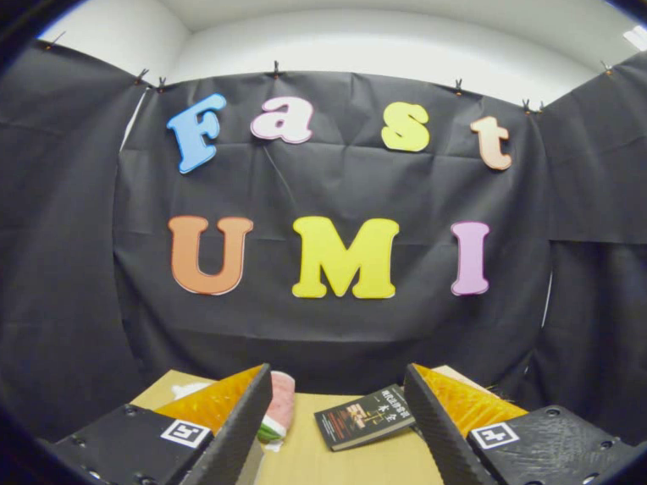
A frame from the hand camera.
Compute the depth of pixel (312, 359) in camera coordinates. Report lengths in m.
about 0.871 m
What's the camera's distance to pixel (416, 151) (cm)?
about 96.6 cm
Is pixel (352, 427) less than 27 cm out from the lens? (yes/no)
no
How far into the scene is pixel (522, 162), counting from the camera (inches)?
about 35.9 in
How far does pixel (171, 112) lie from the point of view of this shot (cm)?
about 97.0 cm
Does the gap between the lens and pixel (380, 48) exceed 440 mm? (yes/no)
yes
